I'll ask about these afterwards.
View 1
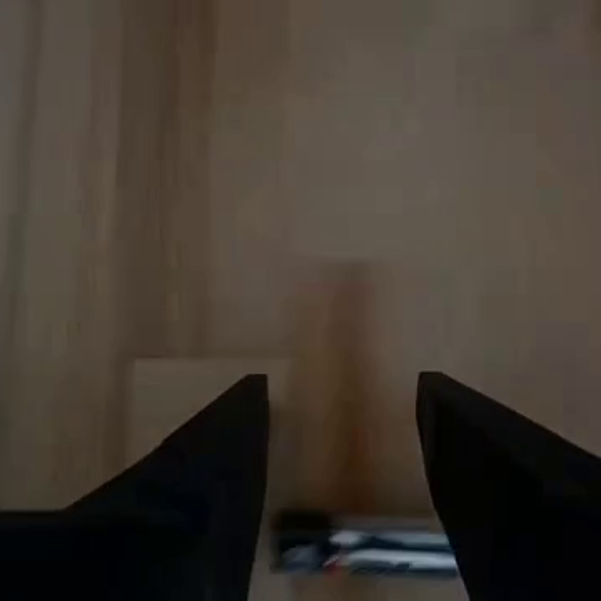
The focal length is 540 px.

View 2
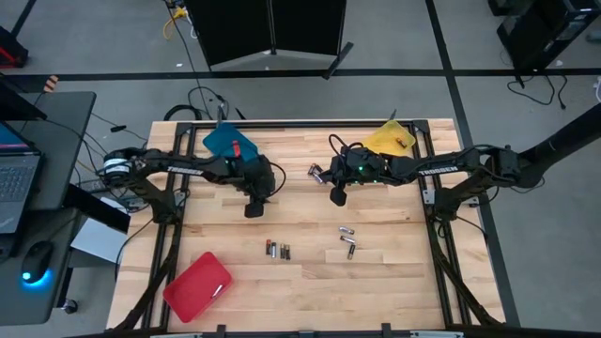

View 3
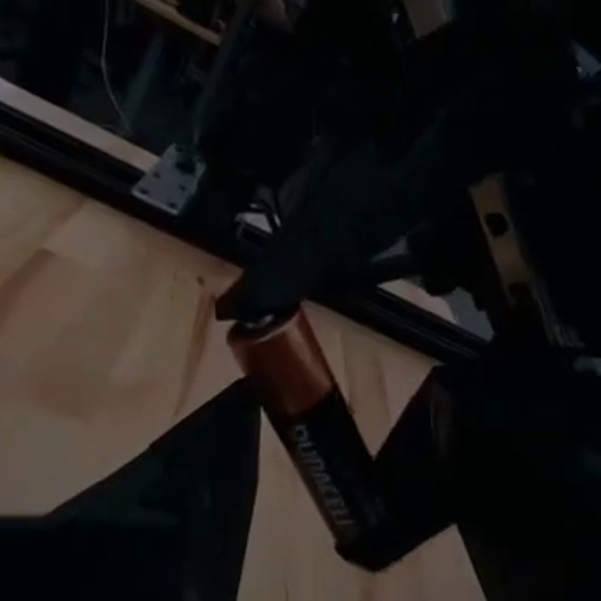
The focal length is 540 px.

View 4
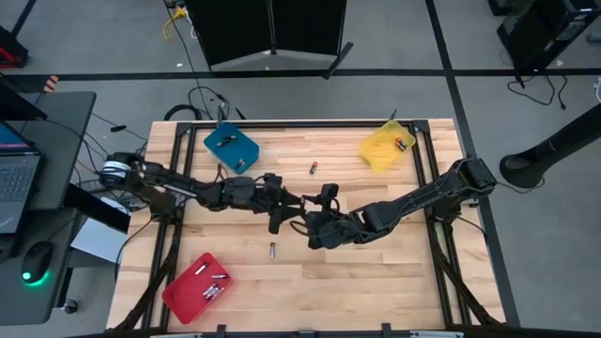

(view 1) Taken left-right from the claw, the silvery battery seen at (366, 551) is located 0.5 cm to the right.
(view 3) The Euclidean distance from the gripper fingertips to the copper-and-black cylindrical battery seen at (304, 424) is 1.9 cm.
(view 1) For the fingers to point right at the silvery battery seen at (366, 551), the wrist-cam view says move down.
